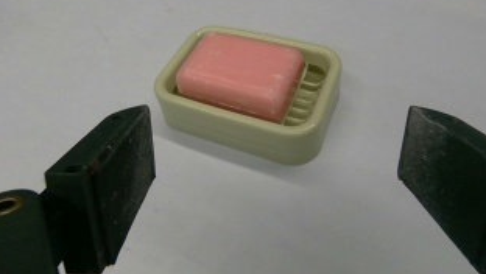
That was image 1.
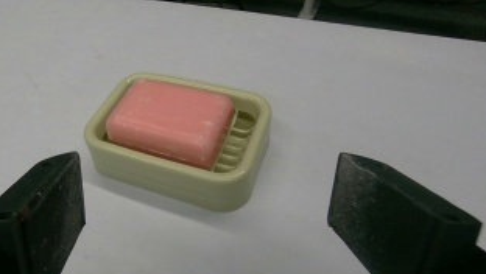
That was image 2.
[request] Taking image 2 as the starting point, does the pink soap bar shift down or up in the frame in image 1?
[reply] up
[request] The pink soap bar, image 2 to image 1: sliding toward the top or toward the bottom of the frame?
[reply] toward the top
